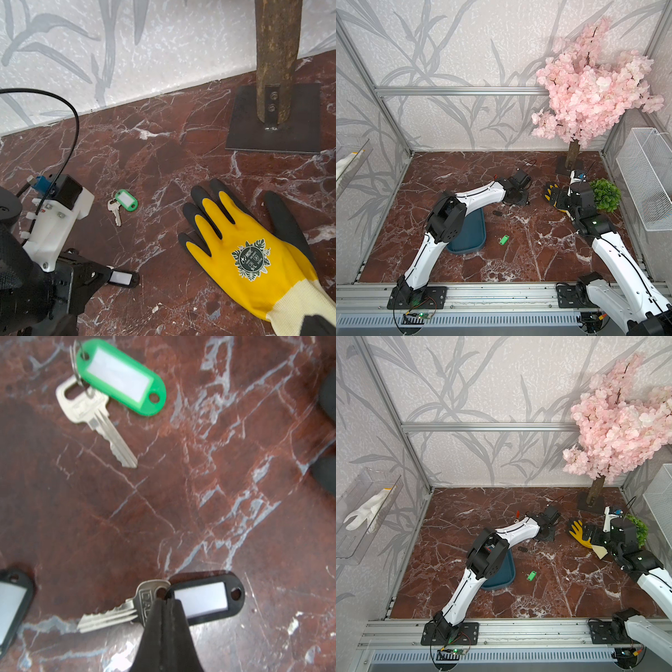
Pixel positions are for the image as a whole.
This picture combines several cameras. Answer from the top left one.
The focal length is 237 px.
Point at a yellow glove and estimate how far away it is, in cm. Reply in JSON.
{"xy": [252, 254], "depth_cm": 28.2}
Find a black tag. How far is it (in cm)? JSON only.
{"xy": [122, 277], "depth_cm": 32.3}
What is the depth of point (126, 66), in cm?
50.4
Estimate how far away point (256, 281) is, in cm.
27.1
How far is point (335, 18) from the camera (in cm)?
44.5
